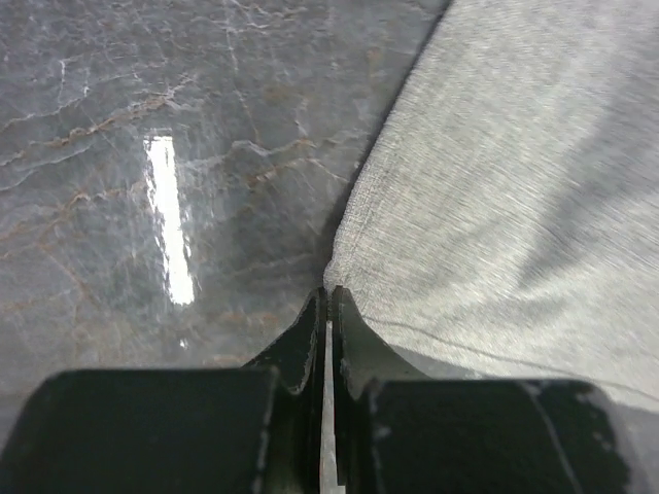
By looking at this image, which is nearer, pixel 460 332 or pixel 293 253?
pixel 293 253

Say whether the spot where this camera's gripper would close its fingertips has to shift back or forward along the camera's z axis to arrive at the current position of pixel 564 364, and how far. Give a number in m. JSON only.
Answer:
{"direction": "forward", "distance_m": 0.047}

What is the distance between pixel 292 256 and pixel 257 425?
122 millimetres

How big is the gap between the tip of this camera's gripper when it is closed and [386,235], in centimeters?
3.3

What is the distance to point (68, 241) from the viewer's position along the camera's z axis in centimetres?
13.5

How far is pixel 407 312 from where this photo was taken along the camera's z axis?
0.169 meters

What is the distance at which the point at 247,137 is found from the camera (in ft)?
0.443

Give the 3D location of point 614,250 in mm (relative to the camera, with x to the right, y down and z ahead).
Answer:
(122, 1, 175)

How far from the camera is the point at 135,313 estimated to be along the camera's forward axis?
5.84 inches

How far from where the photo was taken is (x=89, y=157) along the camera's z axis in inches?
5.03

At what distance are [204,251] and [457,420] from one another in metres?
0.128

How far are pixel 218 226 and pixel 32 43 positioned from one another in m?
0.074

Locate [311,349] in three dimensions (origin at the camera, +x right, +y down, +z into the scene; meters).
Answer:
(-0.005, 0.022, 0.090)

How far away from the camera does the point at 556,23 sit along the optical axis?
0.140m

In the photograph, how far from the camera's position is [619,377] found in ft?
0.681

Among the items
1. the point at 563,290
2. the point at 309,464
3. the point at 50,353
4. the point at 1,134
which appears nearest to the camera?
the point at 309,464

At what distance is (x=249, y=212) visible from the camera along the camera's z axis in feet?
0.472

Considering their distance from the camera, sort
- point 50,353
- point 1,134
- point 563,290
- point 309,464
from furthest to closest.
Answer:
point 563,290, point 50,353, point 1,134, point 309,464

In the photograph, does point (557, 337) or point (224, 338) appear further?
point (557, 337)

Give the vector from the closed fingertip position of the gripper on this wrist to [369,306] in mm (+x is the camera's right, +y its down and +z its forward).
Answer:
(15, 5, 15)

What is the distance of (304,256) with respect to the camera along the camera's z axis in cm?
15.4

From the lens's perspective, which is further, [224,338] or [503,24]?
[224,338]

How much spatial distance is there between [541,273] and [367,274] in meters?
0.076

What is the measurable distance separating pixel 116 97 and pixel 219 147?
34mm

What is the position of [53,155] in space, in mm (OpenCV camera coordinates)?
(-89, -29, 125)

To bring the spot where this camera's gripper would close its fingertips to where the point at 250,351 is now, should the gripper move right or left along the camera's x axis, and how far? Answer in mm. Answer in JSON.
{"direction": "left", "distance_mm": 33}
